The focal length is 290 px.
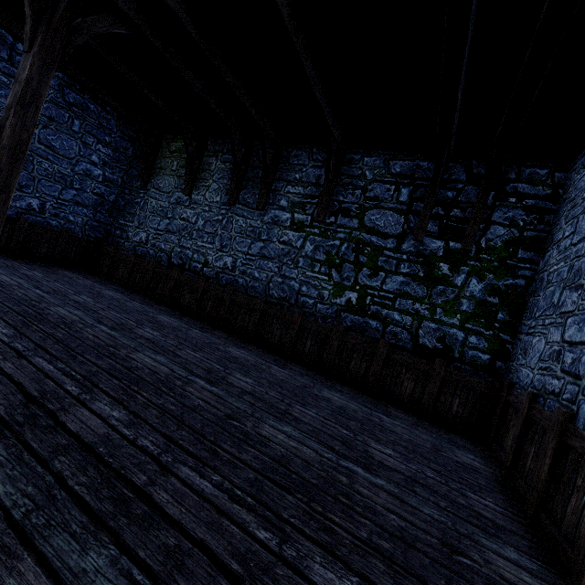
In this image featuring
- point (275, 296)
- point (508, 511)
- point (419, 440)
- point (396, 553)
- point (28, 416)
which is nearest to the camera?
point (396, 553)

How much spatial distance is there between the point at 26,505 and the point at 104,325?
3555mm

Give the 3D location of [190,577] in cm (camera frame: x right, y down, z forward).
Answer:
(-46, 129, 132)

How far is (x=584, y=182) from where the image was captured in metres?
4.30

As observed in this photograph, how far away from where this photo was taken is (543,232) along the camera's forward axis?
5.18m

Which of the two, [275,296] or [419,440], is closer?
[419,440]

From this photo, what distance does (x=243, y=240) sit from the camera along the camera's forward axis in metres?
7.76

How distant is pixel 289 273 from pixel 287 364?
7.36ft

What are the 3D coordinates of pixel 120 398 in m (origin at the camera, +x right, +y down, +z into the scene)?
(-1.54, 0.95, 2.62)

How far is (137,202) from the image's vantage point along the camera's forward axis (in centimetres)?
969

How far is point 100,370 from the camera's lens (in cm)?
301

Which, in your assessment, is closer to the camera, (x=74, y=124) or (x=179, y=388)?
(x=179, y=388)

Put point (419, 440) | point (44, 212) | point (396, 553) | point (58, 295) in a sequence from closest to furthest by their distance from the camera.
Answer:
point (396, 553) → point (419, 440) → point (58, 295) → point (44, 212)

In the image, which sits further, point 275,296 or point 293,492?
point 275,296

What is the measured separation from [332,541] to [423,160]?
262 inches

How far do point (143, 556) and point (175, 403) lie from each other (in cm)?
157

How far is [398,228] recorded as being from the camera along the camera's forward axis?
620cm

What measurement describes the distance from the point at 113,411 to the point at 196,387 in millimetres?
1068

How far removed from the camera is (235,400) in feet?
11.0

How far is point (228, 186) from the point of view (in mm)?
8227

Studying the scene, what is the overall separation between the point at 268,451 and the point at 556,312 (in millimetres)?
4051

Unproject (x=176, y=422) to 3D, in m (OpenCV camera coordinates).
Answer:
(-1.00, 1.12, 2.52)

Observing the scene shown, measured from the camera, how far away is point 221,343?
5.88 m
